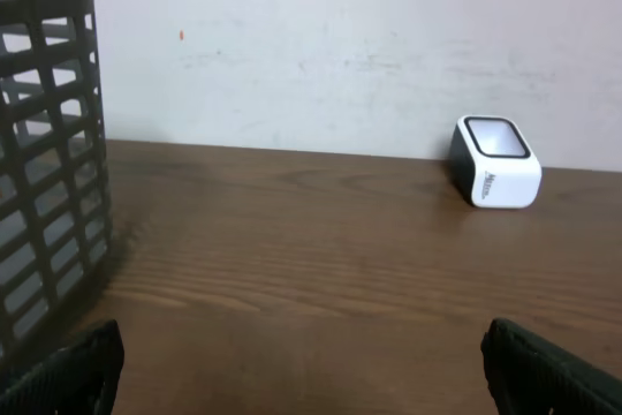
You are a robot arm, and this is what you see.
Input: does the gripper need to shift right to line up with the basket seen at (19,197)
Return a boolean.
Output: false
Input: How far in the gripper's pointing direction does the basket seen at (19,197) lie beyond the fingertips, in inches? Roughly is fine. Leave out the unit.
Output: 4
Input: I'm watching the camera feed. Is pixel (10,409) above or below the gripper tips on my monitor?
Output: below
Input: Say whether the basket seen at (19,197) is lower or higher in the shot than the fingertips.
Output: higher
